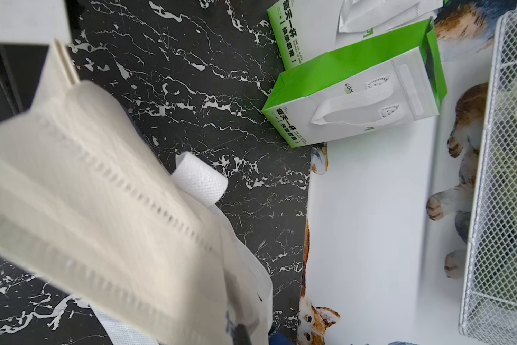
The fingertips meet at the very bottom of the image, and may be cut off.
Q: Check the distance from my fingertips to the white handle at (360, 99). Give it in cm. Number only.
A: 36.0
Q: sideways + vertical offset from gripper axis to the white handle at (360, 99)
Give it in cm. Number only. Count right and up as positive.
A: [18.1, 6.4]
